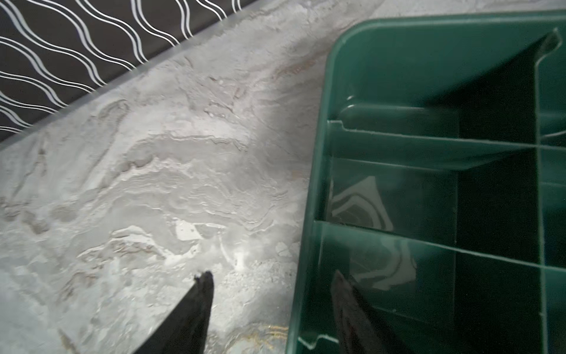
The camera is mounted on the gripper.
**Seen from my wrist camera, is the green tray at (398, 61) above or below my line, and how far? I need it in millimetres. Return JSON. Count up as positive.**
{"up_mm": 90}

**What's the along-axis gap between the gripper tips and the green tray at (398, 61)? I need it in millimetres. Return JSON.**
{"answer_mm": 105}

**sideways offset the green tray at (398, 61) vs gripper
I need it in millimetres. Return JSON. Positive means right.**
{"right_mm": 96}

